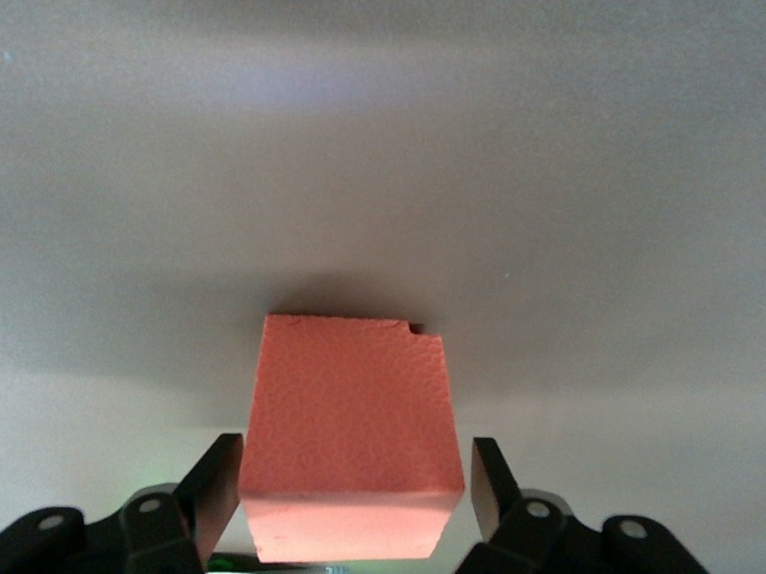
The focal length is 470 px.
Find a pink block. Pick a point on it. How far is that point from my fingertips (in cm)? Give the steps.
Where the fingertips would meet: pixel (357, 467), depth ≈ 16.4 cm
Pink block: pixel (352, 471), depth ≈ 12.3 cm
Forward = object depth - fingertip depth = 12.3 - 16.4 = -4.1 cm
Right of the fingertips ≈ 0.1 cm
Down from the fingertips ≈ -1.5 cm
Total distance = √(forward² + right² + down²) = √((-4.1)² + 0.1² + (-1.5)²) = 4.4 cm
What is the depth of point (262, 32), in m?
0.093
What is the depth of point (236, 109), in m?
0.104
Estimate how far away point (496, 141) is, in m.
0.113
